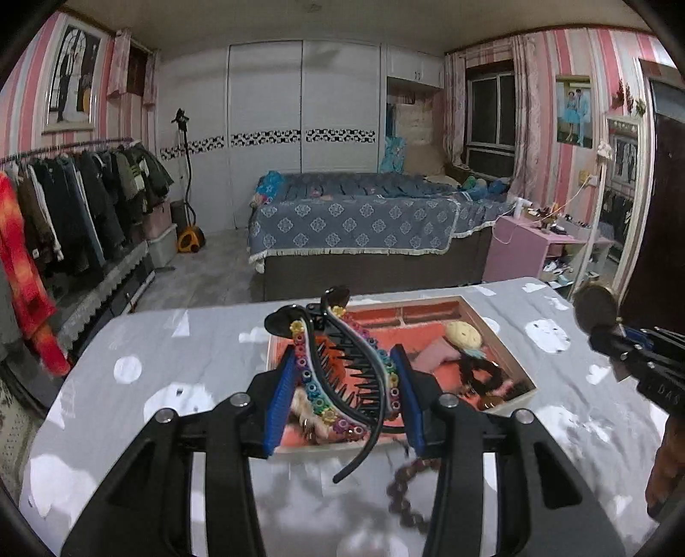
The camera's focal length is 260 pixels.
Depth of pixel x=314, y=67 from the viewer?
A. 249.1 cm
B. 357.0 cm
A
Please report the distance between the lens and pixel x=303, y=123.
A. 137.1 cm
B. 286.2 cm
B
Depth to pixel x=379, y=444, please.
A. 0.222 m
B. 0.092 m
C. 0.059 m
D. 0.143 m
A
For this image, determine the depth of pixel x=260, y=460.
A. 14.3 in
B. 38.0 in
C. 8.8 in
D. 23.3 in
C
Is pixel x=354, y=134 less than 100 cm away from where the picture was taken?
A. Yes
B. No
B
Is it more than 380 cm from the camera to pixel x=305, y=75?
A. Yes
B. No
B
